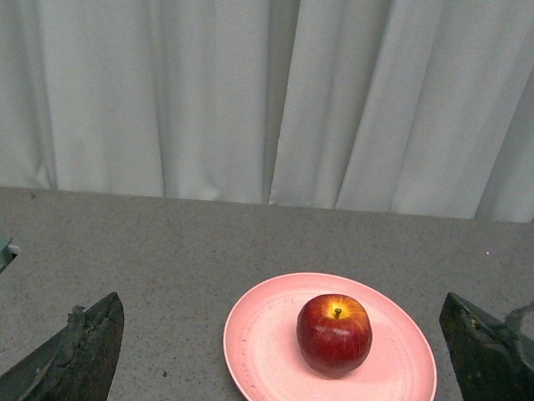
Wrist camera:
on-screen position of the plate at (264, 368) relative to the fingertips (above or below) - below
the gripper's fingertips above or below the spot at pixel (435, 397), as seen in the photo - above
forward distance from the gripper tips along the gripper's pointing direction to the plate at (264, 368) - 7.9 inches
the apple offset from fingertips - right 3.1 inches, down 7.8 inches, forward 7.5 inches
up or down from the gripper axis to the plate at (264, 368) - down
